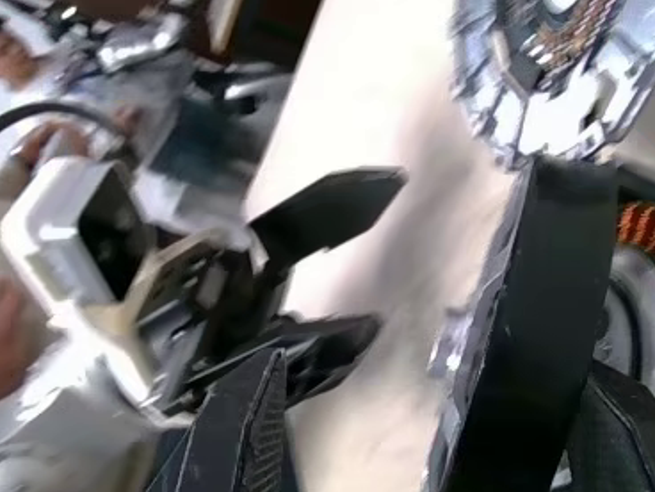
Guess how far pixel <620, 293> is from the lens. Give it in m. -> 0.127m
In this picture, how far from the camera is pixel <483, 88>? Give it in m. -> 0.189m
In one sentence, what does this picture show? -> It shows a close, slightly blurred view of robot grippers and shiny metallic parts around a pale surface.
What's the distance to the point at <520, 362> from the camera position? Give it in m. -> 0.083m
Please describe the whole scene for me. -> A white robotic arm with a black two-fingered gripper reaches over a pale surface from the left. On the right are a long black bar and a shiny silver object with a jagged round edge. The background on the left is blurry and cluttered, with what looks like someone's hands in it.
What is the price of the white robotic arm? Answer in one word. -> Unknown
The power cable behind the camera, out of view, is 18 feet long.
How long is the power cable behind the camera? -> The power cable is 18 feet long.
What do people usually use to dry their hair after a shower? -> A towel or hair dryer
